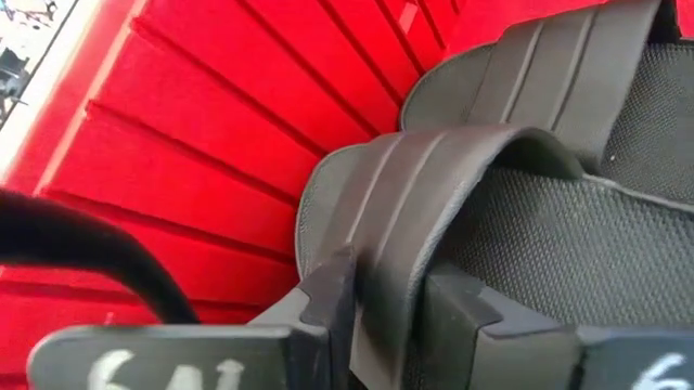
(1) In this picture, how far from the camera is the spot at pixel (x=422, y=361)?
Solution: 3.4in.
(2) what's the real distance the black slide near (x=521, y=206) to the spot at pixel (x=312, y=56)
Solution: 4.9in.
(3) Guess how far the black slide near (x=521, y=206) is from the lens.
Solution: 5.1in.
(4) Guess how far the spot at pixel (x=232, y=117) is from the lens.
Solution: 6.2in.
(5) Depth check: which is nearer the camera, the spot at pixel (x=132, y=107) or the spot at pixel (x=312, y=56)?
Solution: The spot at pixel (x=132, y=107).
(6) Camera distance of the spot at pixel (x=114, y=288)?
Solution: 5.5in.
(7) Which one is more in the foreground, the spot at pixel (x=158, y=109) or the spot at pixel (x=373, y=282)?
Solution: The spot at pixel (x=373, y=282).
